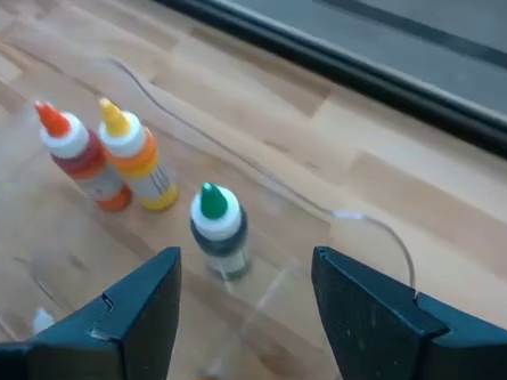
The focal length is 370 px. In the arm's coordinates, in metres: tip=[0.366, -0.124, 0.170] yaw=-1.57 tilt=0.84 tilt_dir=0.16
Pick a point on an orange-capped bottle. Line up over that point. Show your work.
Orange-capped bottle: at (73, 143)
Going straight down, the gripper lands at: (278, 339)
Offset right in the image: about -0.121 m
Offset up in the image: about 0.111 m
Image right, in the arm's axes = (cos(yaw), sin(yaw)) = (cos(-1.57), sin(-1.57)) = (0.001, -1.000)
Image up, in the arm's axes = (-sin(yaw), cos(yaw)) = (1.000, 0.001)
Move = offset right * image right + offset up * image up = -0.121 * (0.001, -1.000) + 0.111 * (1.000, 0.001) = (0.111, 0.121) m
Target = tip + move = (0.366, -0.124) + (0.111, 0.121) = (0.477, -0.003) m
Distance to move = sqrt(0.111^2 + 0.121^2) = 0.164 m
Lined up to begin with (within 0.02 m)? 0.164 >= 0.02, so no
